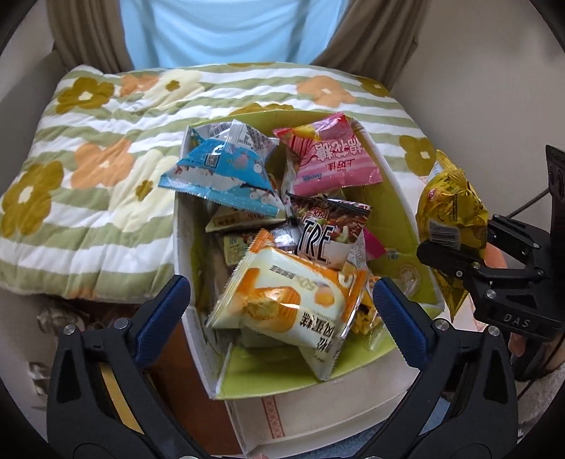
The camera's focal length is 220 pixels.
1. What depth does the camera see pixel (x=425, y=68) at?
1. 1456 mm
2. 2508 mm
3. 845 mm
4. 4321 mm
3
2. If I'm looking through this camera, how far away is pixel (x=377, y=82)?
1. 2585 mm
2. 1681 mm
3. 1093 mm
4. 3977 mm
3
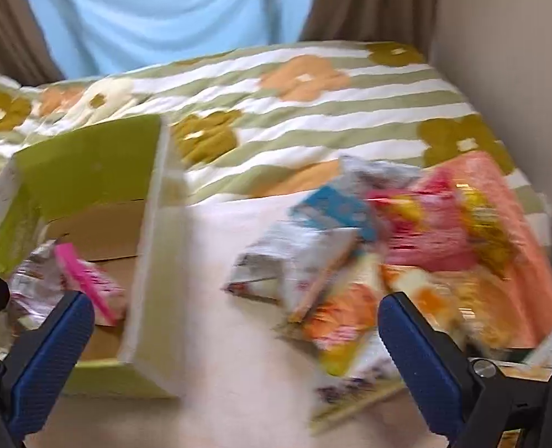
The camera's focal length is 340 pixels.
3. What depth does the camera see pixel (x=78, y=248) at?
1. 271 mm
2. 400 mm
3. 184 mm
2
4. If I'm looking through this camera, how far away is pixel (x=185, y=184)?
1. 397 mm
2. 689 mm
1
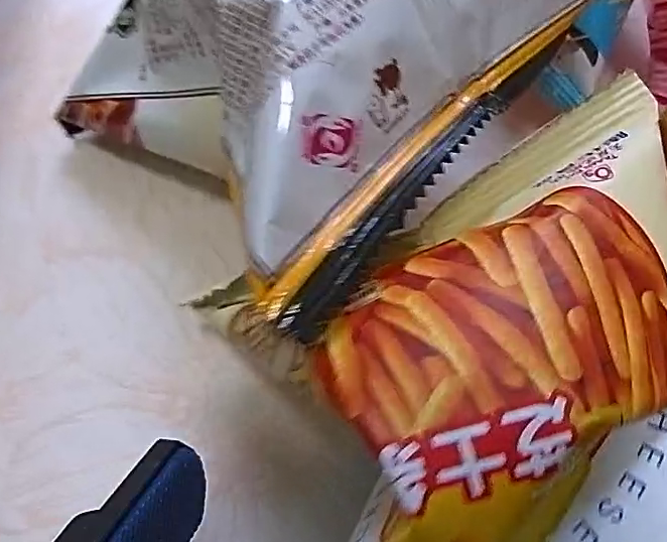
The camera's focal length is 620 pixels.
5. What depth does the camera see pixel (x=596, y=207) at?
1. 103 mm
2. 58 mm
3. 184 mm
1
6. If I'm looking through this camera, how far away is pixel (x=211, y=264)?
1. 164 mm
2. 304 mm
1
